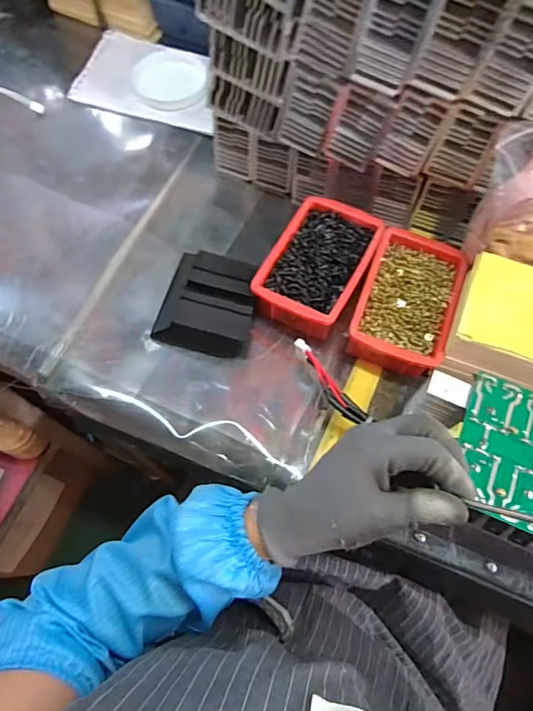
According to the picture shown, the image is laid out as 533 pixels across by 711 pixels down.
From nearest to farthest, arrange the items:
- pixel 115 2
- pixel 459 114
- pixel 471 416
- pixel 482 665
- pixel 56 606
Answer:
pixel 56 606
pixel 471 416
pixel 459 114
pixel 482 665
pixel 115 2

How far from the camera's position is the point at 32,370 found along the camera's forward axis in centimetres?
50.0

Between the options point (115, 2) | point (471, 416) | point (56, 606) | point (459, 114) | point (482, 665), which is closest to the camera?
point (56, 606)

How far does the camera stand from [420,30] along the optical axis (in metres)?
0.39

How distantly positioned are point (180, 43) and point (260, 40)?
374 millimetres

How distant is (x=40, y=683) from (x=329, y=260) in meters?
0.45

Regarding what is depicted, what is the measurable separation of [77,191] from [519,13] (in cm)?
48.5

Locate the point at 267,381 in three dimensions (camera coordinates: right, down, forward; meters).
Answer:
(0.002, 0.031, 0.504)

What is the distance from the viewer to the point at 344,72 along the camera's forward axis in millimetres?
443

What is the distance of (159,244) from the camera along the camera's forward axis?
57.4 cm

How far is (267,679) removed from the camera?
270 mm

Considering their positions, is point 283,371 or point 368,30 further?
point 283,371

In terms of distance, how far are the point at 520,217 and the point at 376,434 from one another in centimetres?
25.0

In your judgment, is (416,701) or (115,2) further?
(115,2)

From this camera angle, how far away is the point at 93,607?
331mm

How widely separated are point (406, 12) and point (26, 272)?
449 mm

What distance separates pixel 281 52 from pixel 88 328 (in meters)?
0.33

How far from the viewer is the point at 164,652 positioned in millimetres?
313

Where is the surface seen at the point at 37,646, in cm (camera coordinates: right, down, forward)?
(-15.8, 20.1, 29.9)

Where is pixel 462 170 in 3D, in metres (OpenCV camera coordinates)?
(0.200, -0.185, 0.492)

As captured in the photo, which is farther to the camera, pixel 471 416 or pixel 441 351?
pixel 441 351

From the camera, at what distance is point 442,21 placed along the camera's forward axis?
0.39 meters

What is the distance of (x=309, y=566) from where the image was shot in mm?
511
